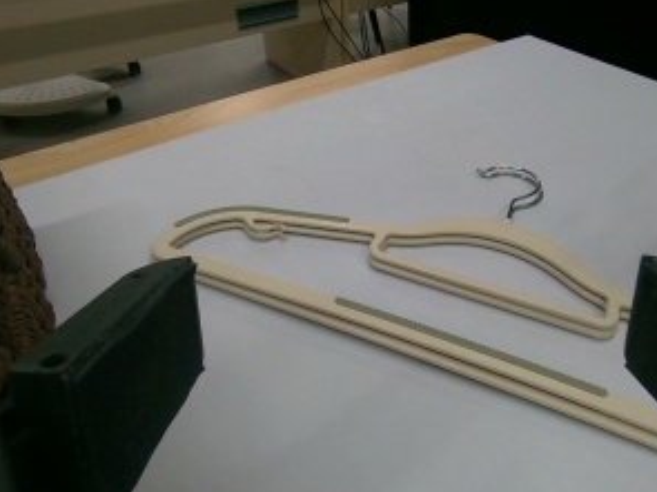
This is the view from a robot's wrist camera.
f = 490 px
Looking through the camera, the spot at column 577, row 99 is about 49.5 centimeters away.
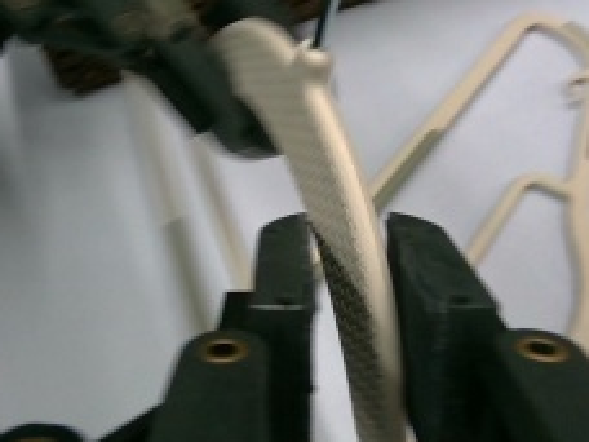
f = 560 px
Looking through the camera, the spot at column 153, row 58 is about 13.8 centimeters away.
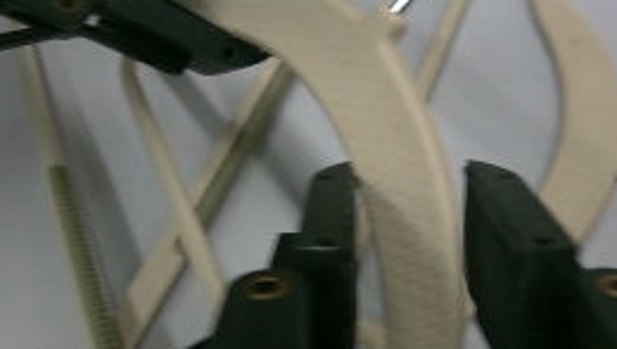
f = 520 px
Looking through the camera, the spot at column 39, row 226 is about 19.7 centimeters away.
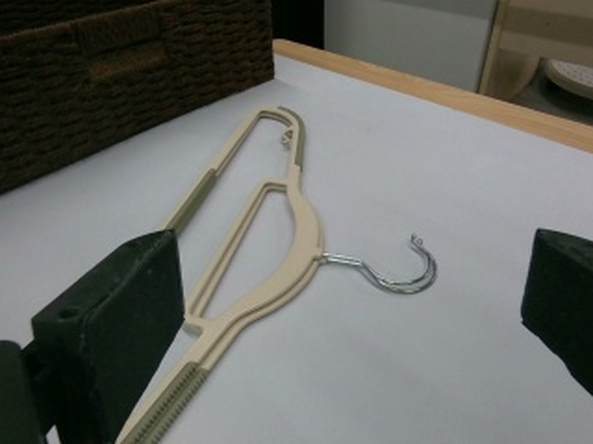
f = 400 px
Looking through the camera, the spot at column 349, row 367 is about 23.0 centimeters away.
